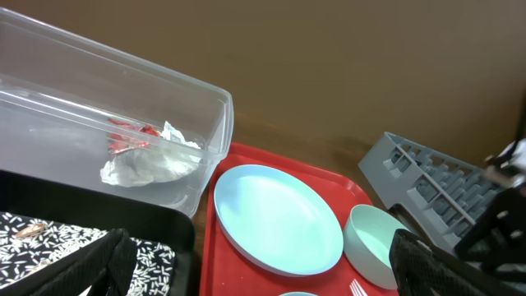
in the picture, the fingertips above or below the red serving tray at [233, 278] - Above.
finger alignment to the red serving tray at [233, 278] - Left 30 mm / down 163 mm.
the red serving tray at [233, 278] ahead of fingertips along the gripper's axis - 113 mm.
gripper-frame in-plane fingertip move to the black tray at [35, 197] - Left 201 mm / down 69 mm.
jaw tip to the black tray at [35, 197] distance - 244 mm.
